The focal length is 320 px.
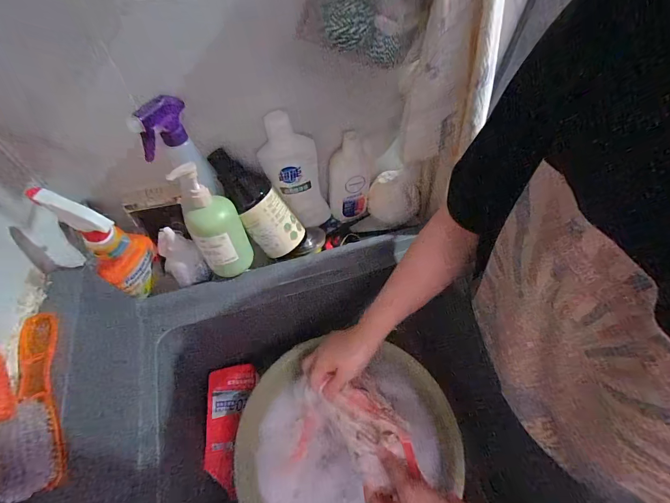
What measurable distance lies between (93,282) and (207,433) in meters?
0.304

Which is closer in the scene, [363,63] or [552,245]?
[552,245]

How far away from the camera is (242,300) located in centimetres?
53.5

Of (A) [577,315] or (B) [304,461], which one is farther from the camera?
(B) [304,461]

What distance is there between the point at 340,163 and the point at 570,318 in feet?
1.445

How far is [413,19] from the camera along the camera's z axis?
1.262 feet

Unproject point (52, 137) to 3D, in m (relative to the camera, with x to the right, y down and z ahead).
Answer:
(-0.388, -0.156, 0.434)

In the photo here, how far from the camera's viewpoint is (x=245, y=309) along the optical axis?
0.550 m

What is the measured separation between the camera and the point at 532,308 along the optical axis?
0.904ft

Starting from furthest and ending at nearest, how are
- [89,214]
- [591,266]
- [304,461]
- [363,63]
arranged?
[304,461] → [363,63] → [89,214] → [591,266]

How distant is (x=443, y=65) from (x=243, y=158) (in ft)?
1.045

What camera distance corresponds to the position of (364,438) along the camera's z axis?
17.51 inches

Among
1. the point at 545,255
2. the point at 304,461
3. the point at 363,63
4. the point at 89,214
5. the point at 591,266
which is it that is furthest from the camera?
the point at 304,461

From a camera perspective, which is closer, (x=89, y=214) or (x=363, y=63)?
(x=89, y=214)

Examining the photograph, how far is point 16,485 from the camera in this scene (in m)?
0.261

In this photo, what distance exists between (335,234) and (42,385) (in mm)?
467

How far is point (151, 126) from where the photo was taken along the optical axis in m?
0.395

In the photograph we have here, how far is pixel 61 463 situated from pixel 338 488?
37.4 centimetres

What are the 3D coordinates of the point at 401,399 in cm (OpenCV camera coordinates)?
(11.6, 26.0, 55.0)

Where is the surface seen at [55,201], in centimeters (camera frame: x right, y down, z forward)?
(-31.4, -5.5, 35.3)

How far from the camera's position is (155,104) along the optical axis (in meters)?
0.391

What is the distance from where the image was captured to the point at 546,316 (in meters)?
0.265

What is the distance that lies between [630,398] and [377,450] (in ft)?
0.990
